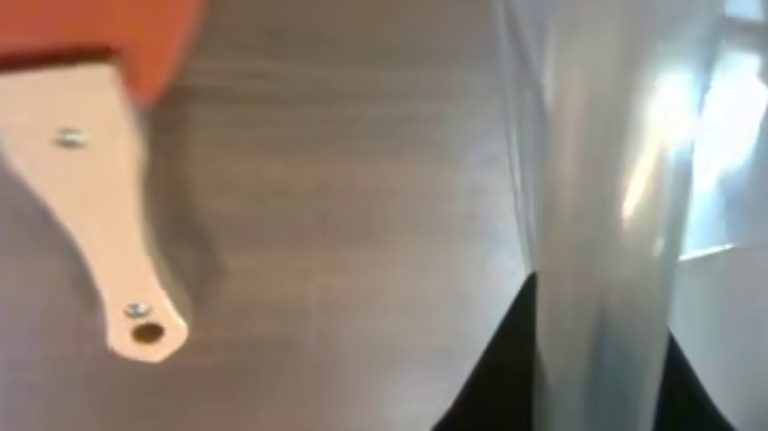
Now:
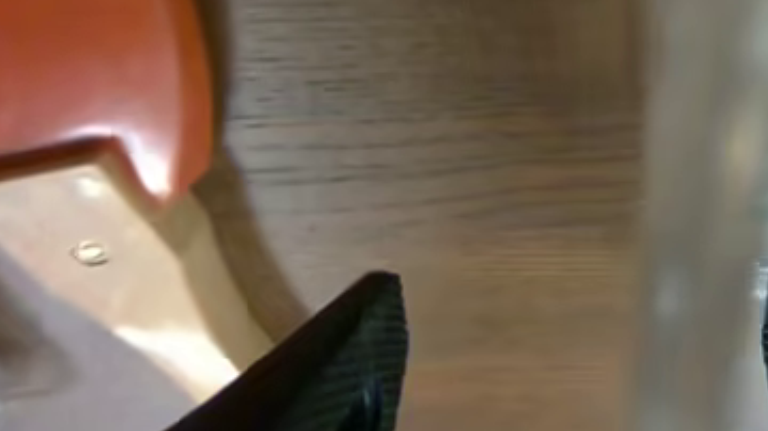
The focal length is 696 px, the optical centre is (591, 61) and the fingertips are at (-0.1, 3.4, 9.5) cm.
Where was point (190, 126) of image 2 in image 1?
[187, 48]
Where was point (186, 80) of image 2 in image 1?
[197, 16]
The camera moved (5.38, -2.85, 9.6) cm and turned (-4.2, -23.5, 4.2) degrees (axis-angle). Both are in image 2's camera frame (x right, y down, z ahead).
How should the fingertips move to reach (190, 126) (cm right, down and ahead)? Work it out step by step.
In image 1: (187, 48)
Lens distortion: small
With the camera's turn undone = (187, 48) rotated by (4.2, 23.5, -4.2) degrees = (508, 17)
Parallax in x = 508 - 190 = 318 px
Pixels from centre = 508 - 591 = -83 px
Depth = (focal length × move right - pixels from centre × move ahead) / parallax = (696 × 5.38 - (-83) × 9.6) / 318 = (3744.48 - (-796.8)) / 318 = 4541.28 / 318 = 14.3 cm
Right of the camera = (x - centre x) × depth / focal length = (190 - 591) × 14.3 / 696 = -8.2 cm
Down from the camera = (y - centre y) × depth / focal length = (126 - 61) × 14.3 / 696 = 1.3 cm
Offset = (right, down, depth) - fingertips = (-8.2, 1.3, 14.3) - (-0.1, 3.4, 9.5) = (-8.1, -2.1, 4.8) cm
Between the fingers? no
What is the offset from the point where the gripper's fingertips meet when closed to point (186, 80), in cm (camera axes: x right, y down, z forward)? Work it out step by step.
In image 1: (197, 16)
Lens distortion: small
With the camera's turn undone = (197, 16) rotated by (4.2, 23.5, -4.2) degrees = (513, -11)
Parallax in x = 513 - 186 = 327 px
Pixels from centre = 513 - 591 = -78 px
Depth = (focal length × move right - pixels from centre × move ahead) / parallax = (696 × 5.38 - (-78) × 9.6) / 327 = (3744.48 - (-748.8)) / 327 = 4493.28 / 327 = 13.7 cm
Right of the camera = (x - centre x) × depth / focal length = (186 - 591) × 13.7 / 696 = -8.0 cm
Down from the camera = (y - centre y) × depth / focal length = (80 - 61) × 13.7 / 696 = 0.4 cm
Offset = (right, down, depth) - fingertips = (-8.0, 0.4, 13.7) - (-0.1, 3.4, 9.5) = (-7.9, -3.0, 4.2) cm
Between the fingers? no
